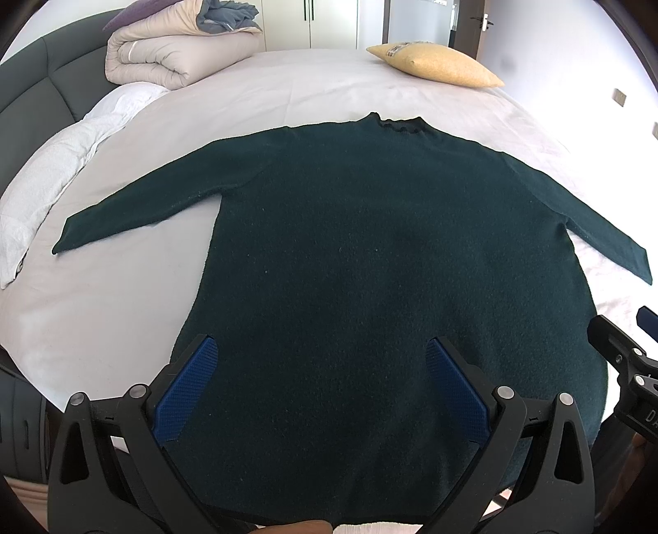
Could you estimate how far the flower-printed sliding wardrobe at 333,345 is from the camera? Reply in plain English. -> I'd need a view that shows the flower-printed sliding wardrobe, and this one doesn't.
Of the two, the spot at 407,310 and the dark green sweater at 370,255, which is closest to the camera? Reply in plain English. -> The spot at 407,310, I think.
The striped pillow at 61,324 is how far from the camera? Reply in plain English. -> No striped pillow in view, so I can't say.
